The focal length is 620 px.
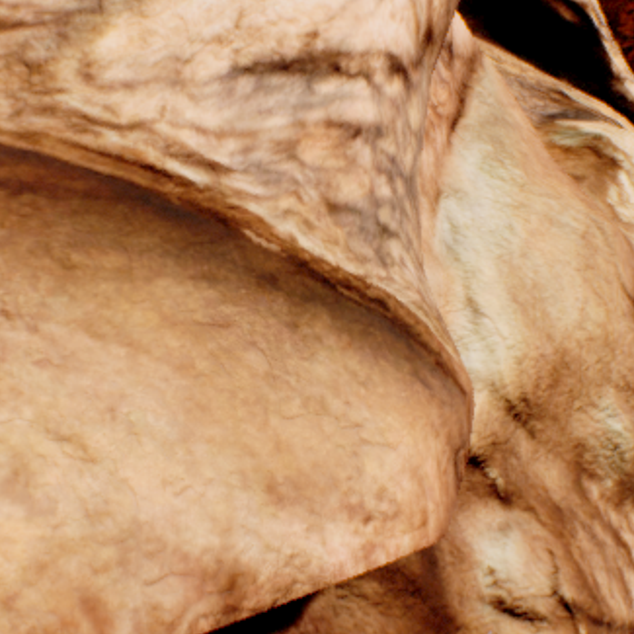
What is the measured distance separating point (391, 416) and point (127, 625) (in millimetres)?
1701

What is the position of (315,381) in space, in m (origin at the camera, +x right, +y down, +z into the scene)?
(-0.02, 0.36, 3.45)

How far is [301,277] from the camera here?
3773 mm

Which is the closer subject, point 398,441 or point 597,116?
point 398,441

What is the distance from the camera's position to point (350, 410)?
343 centimetres

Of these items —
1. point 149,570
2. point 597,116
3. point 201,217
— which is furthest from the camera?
point 597,116

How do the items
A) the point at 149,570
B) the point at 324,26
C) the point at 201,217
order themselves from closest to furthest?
the point at 149,570 → the point at 201,217 → the point at 324,26

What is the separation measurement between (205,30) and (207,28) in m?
0.02

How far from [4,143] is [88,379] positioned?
195 centimetres

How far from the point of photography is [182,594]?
2.99 m

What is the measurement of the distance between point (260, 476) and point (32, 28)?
12.8ft

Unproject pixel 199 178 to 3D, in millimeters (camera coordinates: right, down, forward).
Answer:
(-779, -903, 4061)

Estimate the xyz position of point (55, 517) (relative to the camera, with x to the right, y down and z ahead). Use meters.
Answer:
(-1.25, 0.96, 2.88)

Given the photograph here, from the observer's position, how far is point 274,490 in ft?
10.5

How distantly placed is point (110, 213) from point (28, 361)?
1076mm

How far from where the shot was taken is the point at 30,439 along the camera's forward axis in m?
3.00

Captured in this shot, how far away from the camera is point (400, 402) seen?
355 centimetres

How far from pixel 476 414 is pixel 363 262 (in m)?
2.05

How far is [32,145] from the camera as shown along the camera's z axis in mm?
4046

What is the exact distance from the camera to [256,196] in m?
4.07

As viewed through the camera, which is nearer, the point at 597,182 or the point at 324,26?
the point at 324,26

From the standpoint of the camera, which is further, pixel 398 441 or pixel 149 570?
pixel 398 441

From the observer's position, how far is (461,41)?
6.57m
